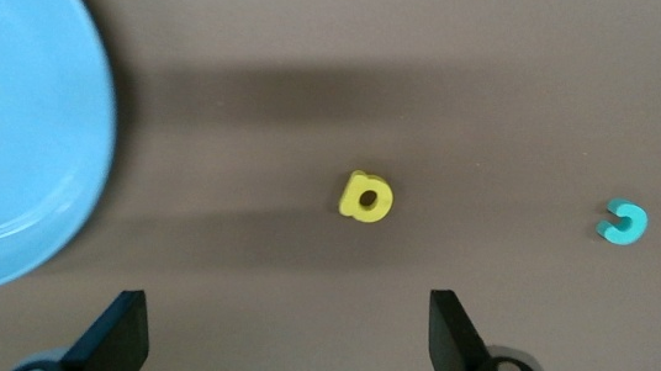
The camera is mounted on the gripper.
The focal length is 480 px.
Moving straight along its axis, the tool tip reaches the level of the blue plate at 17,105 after 2.7 inches.
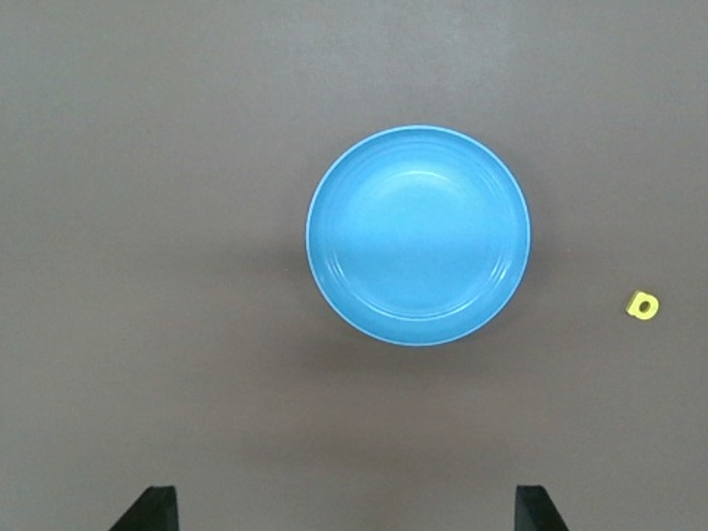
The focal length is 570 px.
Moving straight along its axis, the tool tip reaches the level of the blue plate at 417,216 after 14.2 inches.
